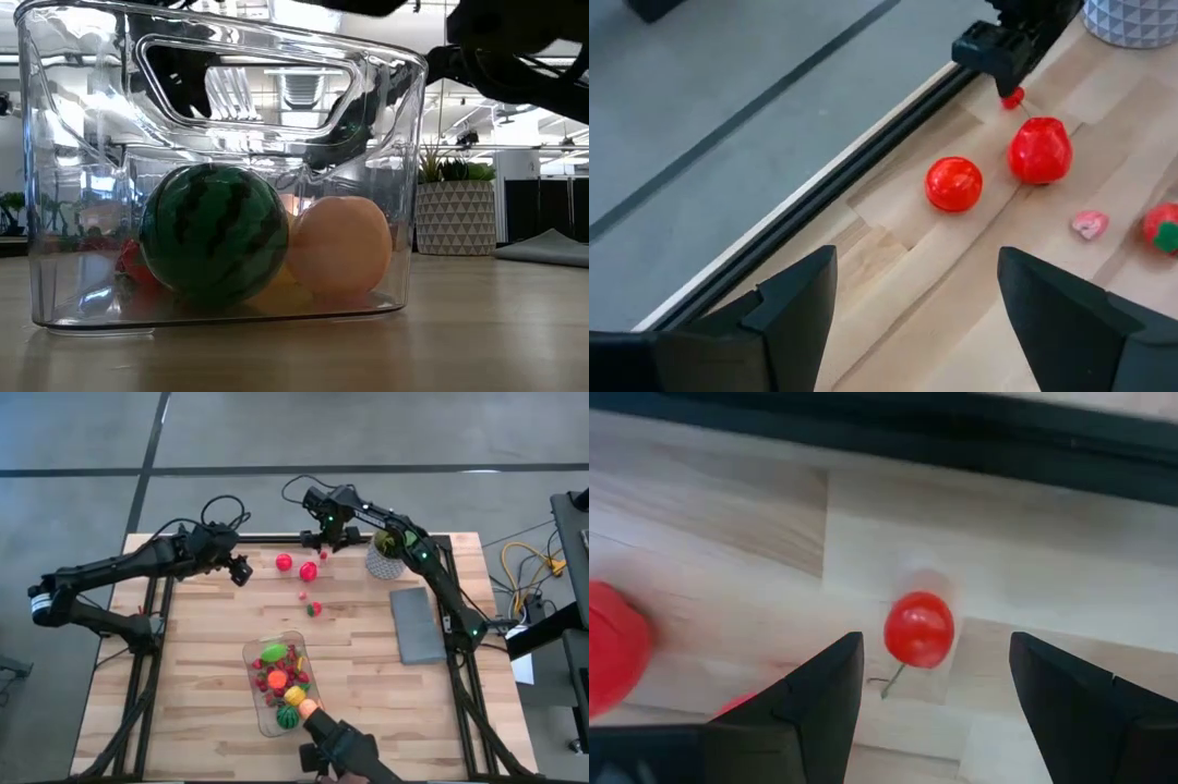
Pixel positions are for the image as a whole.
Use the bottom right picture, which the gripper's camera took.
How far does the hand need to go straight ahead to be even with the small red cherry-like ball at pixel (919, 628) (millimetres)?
9 millimetres.

